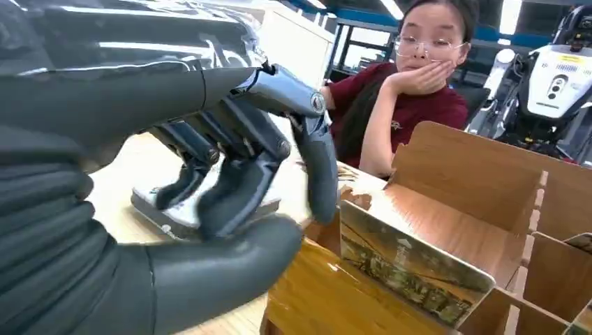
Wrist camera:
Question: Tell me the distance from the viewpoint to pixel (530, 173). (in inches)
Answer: roughly 8.1 inches

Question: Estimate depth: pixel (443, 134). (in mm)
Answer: roughly 232 millimetres

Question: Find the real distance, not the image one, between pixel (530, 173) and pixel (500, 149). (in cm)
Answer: roughly 2.4 centimetres

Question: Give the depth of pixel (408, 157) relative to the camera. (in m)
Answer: roughly 0.248 metres

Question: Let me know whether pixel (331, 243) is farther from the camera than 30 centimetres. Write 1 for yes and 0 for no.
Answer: 0

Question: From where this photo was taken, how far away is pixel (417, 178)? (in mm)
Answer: roughly 246 millimetres

